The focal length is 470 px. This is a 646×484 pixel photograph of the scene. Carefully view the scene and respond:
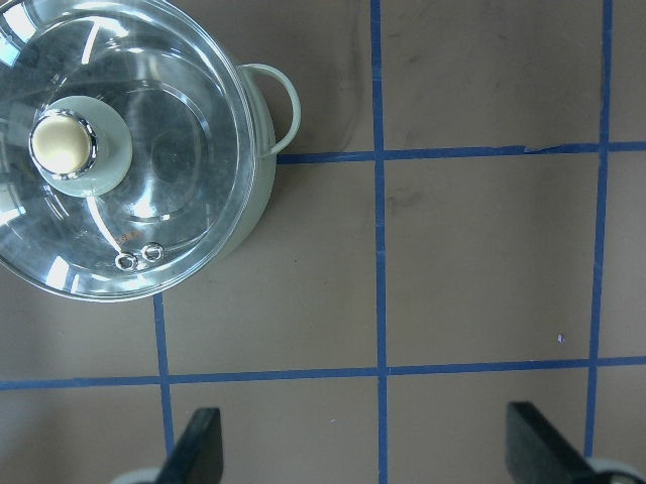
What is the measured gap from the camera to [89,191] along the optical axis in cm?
32.6

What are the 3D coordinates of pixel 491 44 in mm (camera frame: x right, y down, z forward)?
(164, -197, 473)

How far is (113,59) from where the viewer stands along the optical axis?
37.3cm

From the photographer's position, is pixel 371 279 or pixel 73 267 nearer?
pixel 73 267

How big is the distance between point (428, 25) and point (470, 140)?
0.12 m

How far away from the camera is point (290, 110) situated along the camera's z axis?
478mm

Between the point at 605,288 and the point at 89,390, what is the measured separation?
22.94 inches

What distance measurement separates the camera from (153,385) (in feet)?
1.71

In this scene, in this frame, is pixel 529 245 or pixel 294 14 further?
pixel 529 245

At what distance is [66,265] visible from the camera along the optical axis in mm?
379

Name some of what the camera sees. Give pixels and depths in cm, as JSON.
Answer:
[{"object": "lid", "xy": [152, 171], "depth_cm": 37.5}]

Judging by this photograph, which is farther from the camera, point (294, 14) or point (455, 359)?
point (455, 359)

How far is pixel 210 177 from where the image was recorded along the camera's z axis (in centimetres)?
37.7

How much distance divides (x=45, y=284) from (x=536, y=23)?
0.51 meters

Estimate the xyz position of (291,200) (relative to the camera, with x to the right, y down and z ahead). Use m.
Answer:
(-0.040, -0.041, 0.493)

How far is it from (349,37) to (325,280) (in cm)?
25.2

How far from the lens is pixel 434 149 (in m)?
0.49

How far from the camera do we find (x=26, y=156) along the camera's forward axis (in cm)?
38.0
